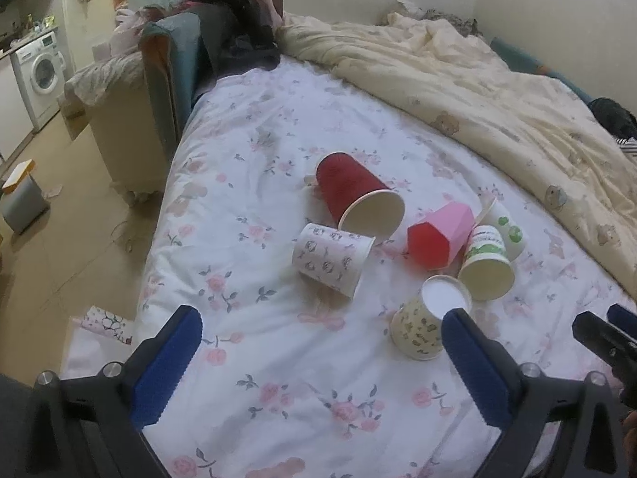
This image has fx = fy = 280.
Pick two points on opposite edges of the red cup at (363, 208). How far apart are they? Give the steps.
Actual size: about 13.2 cm
Edge pixels: (316, 169), (393, 232)
Size in the image = sqrt((393 - 316)^2 + (232 - 169)^2) = 99 px
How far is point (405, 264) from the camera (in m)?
0.343
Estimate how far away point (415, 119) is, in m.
0.607
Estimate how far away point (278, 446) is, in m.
0.186
